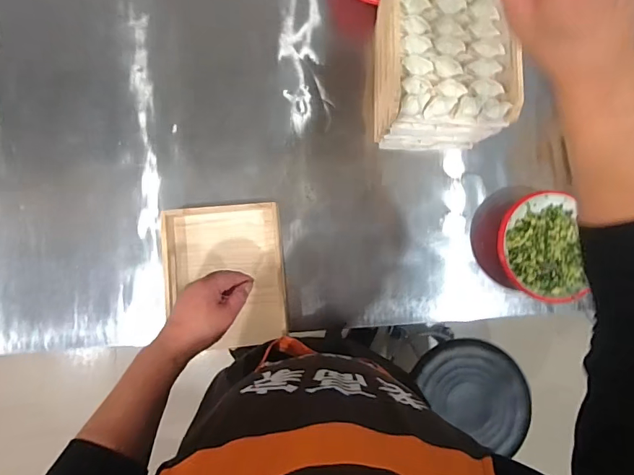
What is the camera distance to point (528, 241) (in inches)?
28.52

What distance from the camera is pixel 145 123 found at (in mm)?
823

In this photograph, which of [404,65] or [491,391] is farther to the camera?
[491,391]

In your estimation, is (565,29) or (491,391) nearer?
(565,29)

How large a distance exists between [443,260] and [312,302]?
0.257 m

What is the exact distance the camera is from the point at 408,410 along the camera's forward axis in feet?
1.354

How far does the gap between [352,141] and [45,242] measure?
0.583 meters

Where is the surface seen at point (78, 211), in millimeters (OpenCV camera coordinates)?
(-436, -50, 801)

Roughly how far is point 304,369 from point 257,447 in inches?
5.16

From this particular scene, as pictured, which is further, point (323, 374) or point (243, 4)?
point (243, 4)

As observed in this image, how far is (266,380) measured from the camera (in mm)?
459

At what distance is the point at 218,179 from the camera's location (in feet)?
2.540

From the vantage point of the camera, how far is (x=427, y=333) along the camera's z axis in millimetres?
1514

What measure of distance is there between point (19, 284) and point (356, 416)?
690mm

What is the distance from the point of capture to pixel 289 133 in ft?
2.511

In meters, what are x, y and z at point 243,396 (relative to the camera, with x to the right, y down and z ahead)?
(-0.075, 0.166, 0.447)

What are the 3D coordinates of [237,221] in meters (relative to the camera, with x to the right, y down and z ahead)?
(-0.142, -0.030, 0.761)

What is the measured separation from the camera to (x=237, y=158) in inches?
30.75

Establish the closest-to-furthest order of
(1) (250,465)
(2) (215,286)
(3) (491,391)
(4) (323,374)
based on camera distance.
1. (1) (250,465)
2. (4) (323,374)
3. (2) (215,286)
4. (3) (491,391)

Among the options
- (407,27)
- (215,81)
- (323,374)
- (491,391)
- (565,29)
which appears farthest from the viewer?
(491,391)

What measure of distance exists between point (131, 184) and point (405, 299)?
561 mm

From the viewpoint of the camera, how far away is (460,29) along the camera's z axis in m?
0.626

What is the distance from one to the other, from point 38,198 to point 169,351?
1.590ft
